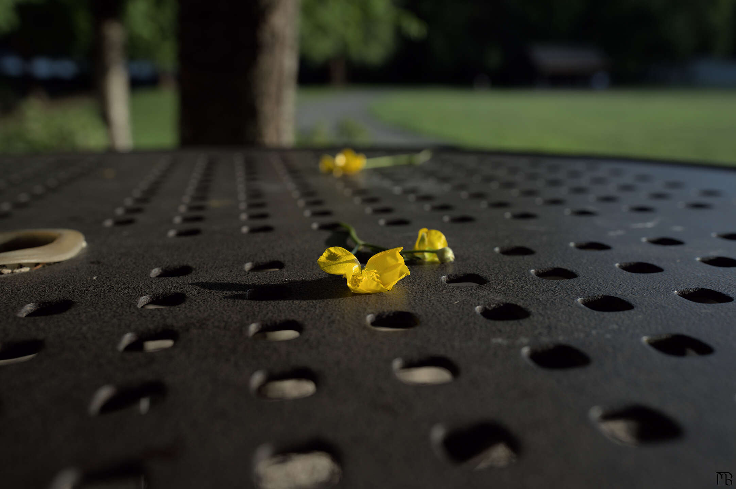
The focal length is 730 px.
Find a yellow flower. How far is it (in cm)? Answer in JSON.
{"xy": [369, 275], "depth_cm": 15.8}
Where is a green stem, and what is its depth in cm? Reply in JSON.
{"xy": [398, 159], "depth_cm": 33.7}
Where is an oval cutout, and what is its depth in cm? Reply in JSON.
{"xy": [635, 425], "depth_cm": 12.3}
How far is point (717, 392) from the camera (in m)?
0.125
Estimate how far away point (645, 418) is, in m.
0.123
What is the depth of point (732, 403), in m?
0.123
